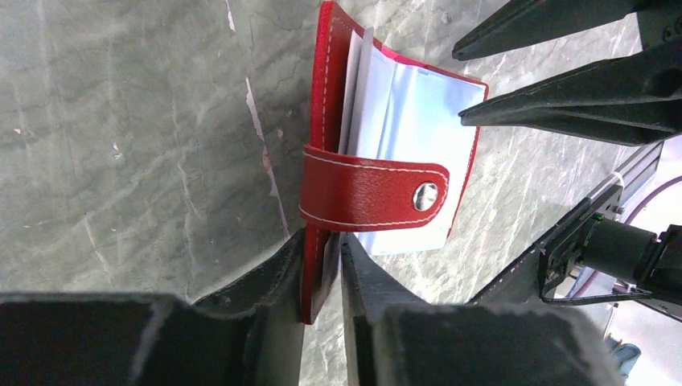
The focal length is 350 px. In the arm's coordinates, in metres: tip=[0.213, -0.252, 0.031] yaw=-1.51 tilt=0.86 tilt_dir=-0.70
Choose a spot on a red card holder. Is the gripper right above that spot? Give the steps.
Red card holder: at (359, 189)
Going straight down, the gripper lands at: (300, 221)
Error right in the picture ≈ -0.017 m (measured parallel to the ground, though from here the point appears right of the landing spot)
Error up in the picture ≈ 0.033 m
Picture right, in the arm's axes = (cos(yaw), sin(yaw)) = (cos(-1.51), sin(-1.51)) = (0.061, -0.998)
Picture up, in the arm's axes = (-sin(yaw), cos(yaw)) = (0.998, 0.061)
Move = error right × picture right + error up × picture up = -0.017 × (0.061, -0.998) + 0.033 × (0.998, 0.061) = (0.032, 0.019) m
Target = tip + move = (0.213, -0.252) + (0.032, 0.019) = (0.245, -0.233) m
Distance to move = √(0.032² + 0.019²) = 0.037 m
Lined up (within 0.02 m)? 0.037 ≥ 0.02, so no
